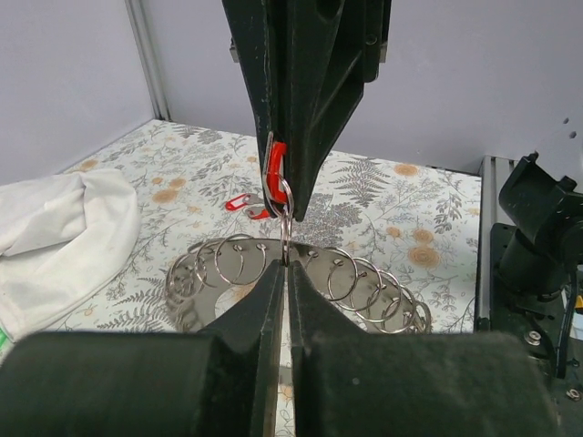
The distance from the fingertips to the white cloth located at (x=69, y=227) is 43.9 centimeters.
